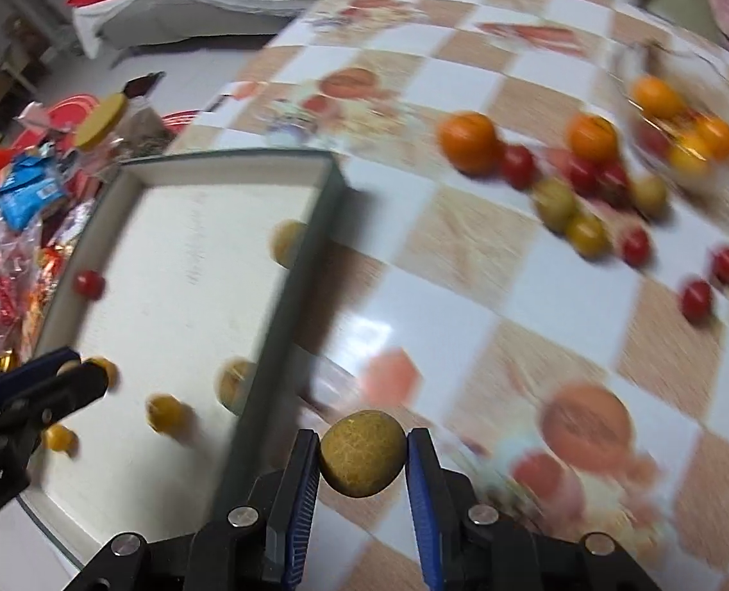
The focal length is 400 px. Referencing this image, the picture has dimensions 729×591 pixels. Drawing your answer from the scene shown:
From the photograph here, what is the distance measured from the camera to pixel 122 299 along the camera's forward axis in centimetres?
25.7

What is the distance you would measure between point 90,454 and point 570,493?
301 millimetres

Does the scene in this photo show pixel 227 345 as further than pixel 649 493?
Yes

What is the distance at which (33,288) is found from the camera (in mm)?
431

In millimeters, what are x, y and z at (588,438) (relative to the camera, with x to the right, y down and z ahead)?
(108, 65, 157)

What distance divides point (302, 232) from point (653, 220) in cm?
20.8

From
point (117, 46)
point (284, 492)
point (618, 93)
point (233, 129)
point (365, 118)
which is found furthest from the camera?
point (117, 46)

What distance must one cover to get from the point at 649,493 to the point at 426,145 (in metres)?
0.24

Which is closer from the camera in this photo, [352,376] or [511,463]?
[511,463]

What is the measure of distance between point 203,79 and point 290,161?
162.7cm

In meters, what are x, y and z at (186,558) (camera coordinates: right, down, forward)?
(-0.038, 0.054, 0.062)

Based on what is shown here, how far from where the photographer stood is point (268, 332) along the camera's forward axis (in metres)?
0.18

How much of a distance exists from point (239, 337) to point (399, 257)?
102 millimetres

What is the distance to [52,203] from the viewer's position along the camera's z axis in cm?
51.0

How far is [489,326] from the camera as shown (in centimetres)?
19.2

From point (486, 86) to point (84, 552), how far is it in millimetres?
438

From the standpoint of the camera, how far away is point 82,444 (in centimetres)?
21.9

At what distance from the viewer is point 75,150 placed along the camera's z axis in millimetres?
636

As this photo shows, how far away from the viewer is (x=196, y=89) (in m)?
1.42

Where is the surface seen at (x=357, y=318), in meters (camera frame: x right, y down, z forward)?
(-0.004, 0.012, 0.211)

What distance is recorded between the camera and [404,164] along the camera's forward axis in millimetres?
246

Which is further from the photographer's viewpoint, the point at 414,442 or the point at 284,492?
the point at 414,442

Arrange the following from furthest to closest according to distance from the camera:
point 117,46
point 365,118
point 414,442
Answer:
point 117,46 > point 365,118 > point 414,442
